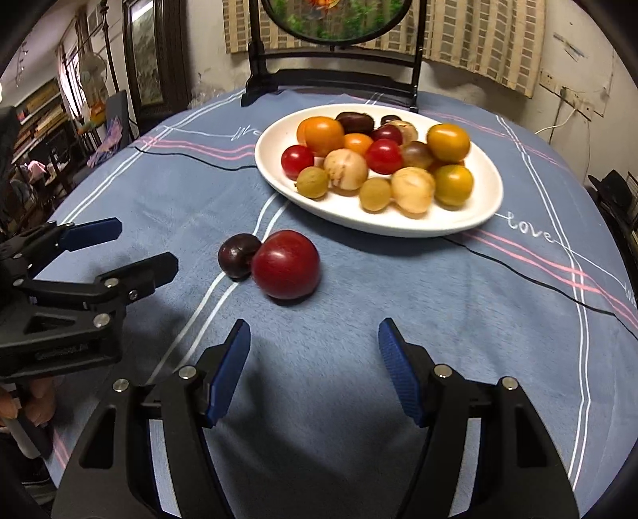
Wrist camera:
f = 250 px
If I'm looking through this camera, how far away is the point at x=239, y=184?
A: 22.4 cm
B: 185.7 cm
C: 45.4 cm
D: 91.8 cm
A
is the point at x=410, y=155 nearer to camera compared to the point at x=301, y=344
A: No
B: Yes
A
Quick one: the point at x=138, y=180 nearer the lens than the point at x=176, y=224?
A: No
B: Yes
A
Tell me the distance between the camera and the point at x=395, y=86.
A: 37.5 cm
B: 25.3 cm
A
